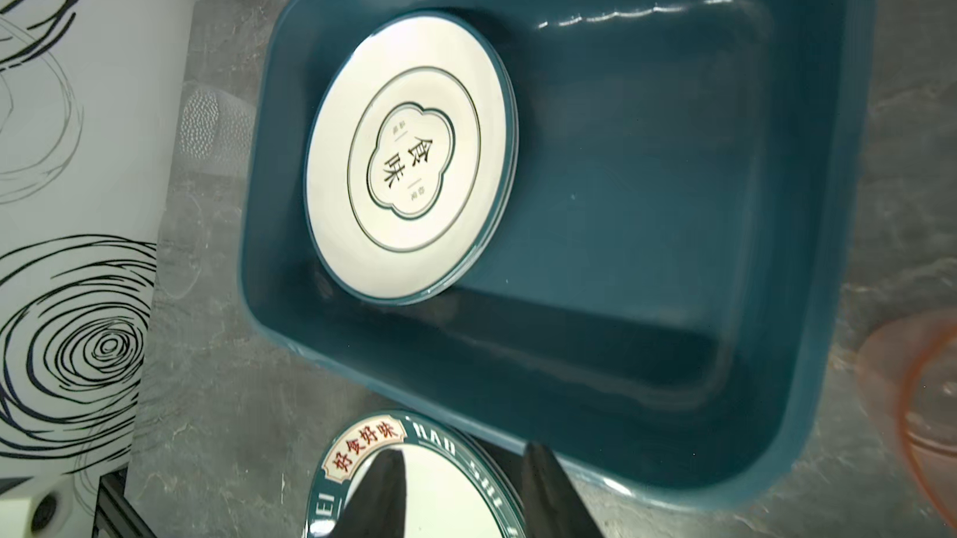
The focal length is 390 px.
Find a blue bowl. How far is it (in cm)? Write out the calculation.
Pixel: (631, 332)
Opposite edges: (256, 135), (851, 209)
Size in the image = √((851 - 256)² + (209 - 135)²) = 600 px
True size ≈ 35.6 cm
Distance from the camera = focal length · true size / size in the image = 390 · 35.6 / 600 = 23.1 cm
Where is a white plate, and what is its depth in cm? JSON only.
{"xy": [413, 135], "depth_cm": 28.9}
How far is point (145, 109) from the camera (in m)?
0.570
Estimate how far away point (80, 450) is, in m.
0.560
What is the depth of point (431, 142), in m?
0.280
